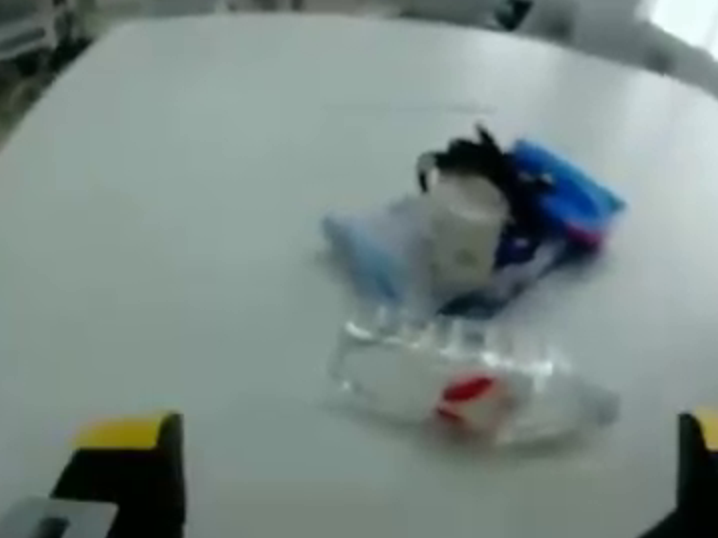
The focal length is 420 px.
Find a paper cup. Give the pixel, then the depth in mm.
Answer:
(467, 223), 257 mm

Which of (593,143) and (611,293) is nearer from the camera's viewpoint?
(611,293)

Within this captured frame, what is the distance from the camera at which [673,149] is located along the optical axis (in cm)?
66.1

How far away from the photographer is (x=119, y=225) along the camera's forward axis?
33.3 centimetres

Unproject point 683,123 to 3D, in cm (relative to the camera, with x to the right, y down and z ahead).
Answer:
(85.5, -38.8, 84.5)

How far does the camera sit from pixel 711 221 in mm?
472

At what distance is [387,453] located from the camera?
0.228 metres

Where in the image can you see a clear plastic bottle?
[471,391]

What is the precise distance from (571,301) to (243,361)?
10.37 inches

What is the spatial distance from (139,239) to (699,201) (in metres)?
0.751

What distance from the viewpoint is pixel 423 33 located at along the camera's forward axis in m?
0.941

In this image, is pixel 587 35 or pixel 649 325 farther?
pixel 587 35

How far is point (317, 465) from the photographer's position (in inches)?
8.61

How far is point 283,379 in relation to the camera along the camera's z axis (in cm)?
25.6

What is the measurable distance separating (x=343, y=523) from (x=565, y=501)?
0.130m

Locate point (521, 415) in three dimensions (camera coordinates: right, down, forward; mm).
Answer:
(93, 88, 228)

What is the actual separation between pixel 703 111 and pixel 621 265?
129.7cm

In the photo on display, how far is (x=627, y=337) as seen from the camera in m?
0.302
